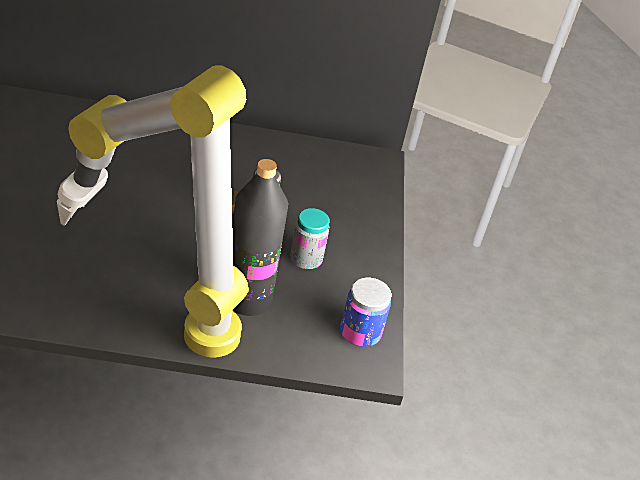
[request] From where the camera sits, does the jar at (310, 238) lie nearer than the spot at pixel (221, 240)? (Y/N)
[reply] N
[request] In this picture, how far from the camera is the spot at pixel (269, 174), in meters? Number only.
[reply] 1.5
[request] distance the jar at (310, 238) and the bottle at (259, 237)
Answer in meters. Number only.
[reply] 0.2
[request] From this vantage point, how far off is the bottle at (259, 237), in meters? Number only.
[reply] 1.5
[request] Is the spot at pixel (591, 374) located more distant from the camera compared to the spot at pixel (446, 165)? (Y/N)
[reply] N
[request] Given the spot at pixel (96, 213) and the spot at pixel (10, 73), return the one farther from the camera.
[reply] spot at pixel (10, 73)
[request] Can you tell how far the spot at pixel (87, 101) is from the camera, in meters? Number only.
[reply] 2.0
